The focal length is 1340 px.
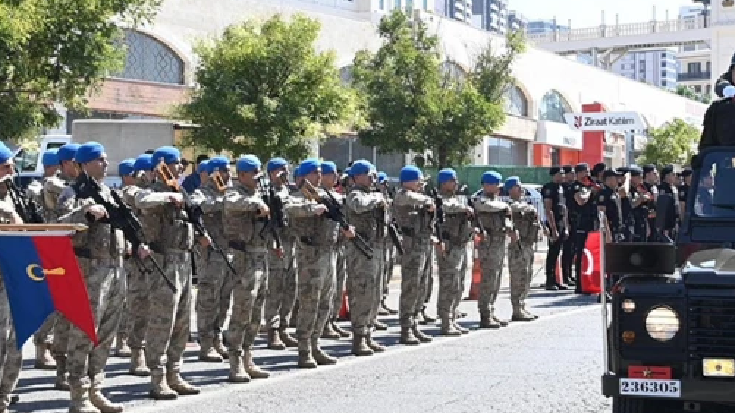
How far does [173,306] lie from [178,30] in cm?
2907

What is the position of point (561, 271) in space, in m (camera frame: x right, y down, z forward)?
(3.55, 1.19, 24.65)

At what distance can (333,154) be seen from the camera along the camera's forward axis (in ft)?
148

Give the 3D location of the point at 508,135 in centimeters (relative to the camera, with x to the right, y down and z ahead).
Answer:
(564, -286, 5380)

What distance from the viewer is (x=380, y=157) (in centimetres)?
4636

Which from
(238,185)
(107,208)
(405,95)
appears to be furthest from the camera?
(405,95)

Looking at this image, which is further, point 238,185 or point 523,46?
point 523,46

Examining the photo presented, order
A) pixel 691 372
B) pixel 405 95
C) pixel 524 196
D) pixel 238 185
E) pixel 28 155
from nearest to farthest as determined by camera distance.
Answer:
pixel 691 372, pixel 238 185, pixel 524 196, pixel 28 155, pixel 405 95

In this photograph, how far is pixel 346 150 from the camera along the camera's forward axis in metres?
45.5

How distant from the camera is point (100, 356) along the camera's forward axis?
10121mm

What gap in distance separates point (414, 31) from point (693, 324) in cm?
3327

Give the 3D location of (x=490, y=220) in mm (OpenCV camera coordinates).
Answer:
(1565, 175, 17074)

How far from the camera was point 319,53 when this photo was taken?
33.2 m

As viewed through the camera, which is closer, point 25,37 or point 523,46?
point 25,37

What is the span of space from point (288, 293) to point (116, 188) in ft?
10.4

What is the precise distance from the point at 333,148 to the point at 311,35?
533 inches

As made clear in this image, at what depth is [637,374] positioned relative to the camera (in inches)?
279

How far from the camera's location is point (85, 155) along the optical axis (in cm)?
1066

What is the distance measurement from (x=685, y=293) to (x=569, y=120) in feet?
174

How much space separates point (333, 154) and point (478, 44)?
7944 mm

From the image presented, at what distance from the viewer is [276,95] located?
31101 millimetres

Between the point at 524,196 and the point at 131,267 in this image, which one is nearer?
the point at 131,267

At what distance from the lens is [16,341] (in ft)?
28.8
